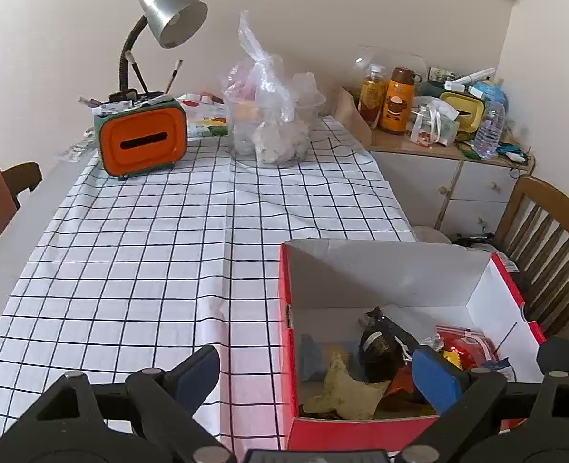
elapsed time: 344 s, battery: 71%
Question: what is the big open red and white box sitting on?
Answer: it's on a table covered with a white cloth with a dark grid pattern.

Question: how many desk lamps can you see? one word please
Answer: one

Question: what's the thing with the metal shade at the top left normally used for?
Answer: it's a lamp, used for lighting up the area below it.

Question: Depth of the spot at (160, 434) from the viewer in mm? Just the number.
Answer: 65

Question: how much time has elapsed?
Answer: 344 seconds

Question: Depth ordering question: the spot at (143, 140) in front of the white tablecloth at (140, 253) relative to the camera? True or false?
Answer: false

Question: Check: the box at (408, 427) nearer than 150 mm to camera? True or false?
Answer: false

